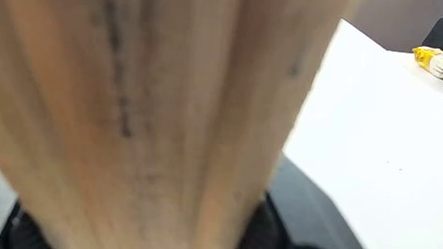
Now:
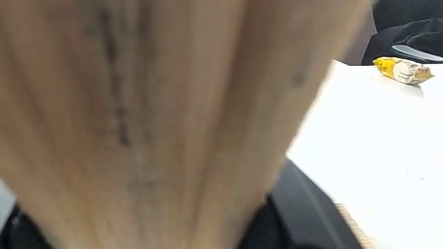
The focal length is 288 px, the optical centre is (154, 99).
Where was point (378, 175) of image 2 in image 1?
[359, 161]
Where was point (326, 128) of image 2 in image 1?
[329, 110]
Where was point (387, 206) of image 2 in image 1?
[352, 188]
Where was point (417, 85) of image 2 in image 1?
out of view
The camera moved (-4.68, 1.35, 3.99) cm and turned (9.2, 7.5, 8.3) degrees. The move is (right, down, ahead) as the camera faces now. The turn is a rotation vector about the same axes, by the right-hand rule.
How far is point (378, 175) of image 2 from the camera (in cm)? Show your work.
In image 1: (359, 161)
Lens distortion: small
With the camera's turn undone = (359, 161) rotated by (-9.2, -7.5, -8.3) degrees = (323, 177)
Parallax in x = 323 − 378 = -55 px
Pixels from centre = 323 − 154 = 169 px
Depth = (focal length × move right − pixels from centre × move ahead) / parallax = (288 × (-4.68) − 169 × 3.99) / (-55) = (-1347.84 − 674.31) / (-55) = -2022.15 / (-55) = 36.8 cm
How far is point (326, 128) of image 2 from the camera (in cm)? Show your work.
In image 1: (329, 110)
Lens distortion: small
With the camera's turn undone = (329, 110) rotated by (-9.2, -7.5, -8.3) degrees = (286, 133)
Parallax in x = 286 − 326 = -40 px
Pixels from centre = 286 − 154 = 132 px
Depth = (focal length × move right − pixels from centre × move ahead) / parallax = (288 × (-4.68) − 132 × 3.99) / (-40) = (-1347.84 − 526.68) / (-40) = -1874.52 / (-40) = 46.9 cm
